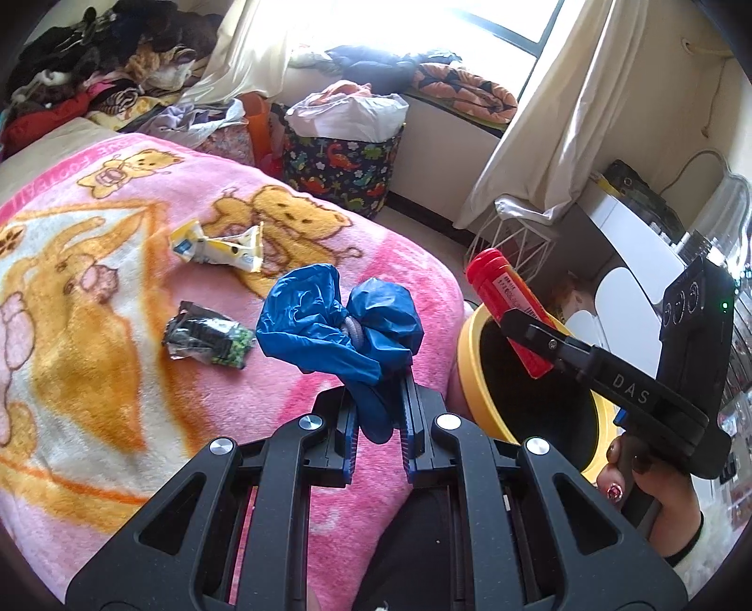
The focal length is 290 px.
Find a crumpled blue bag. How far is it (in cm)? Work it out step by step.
Pixel: (329, 325)
Edge pixels: (256, 326), (406, 369)
Size in pixels = sqrt((406 - 256)**2 + (369 - 326)**2) = 156 px
Physical size ~ 5.4 cm
Distance from the camera = focal length * physical size / size in pixels = 290 * 5.4 / 156 = 10.0 cm
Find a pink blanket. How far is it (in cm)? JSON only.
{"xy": [141, 400], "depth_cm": 15.3}
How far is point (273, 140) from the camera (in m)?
1.45
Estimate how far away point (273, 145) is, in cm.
145.5
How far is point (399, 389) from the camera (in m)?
0.10
